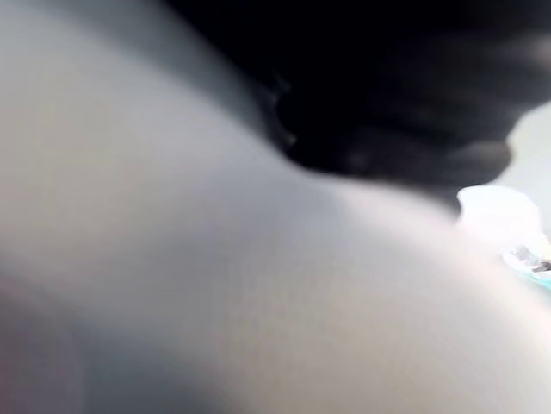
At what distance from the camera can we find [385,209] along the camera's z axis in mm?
69

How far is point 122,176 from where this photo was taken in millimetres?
41

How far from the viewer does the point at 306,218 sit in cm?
6.1

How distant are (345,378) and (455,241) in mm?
44

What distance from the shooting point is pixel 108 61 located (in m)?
0.052

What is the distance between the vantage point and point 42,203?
0.035 meters

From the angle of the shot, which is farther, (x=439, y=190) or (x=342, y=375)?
(x=439, y=190)

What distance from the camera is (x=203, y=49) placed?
6.8cm

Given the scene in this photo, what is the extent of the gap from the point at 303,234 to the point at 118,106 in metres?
0.041

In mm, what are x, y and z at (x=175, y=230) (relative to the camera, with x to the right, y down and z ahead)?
(-17, 2, 40)

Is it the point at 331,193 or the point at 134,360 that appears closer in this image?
the point at 134,360

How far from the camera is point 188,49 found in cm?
6.5

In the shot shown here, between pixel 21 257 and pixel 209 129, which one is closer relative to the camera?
pixel 21 257

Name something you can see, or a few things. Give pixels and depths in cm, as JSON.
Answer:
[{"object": "duvet", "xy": [215, 284], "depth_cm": 3.8}]

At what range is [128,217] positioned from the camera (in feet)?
0.127

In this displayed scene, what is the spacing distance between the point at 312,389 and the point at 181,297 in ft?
0.071

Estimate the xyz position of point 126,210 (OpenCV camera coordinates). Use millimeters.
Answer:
(-23, -1, 39)

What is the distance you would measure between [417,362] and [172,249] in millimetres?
42
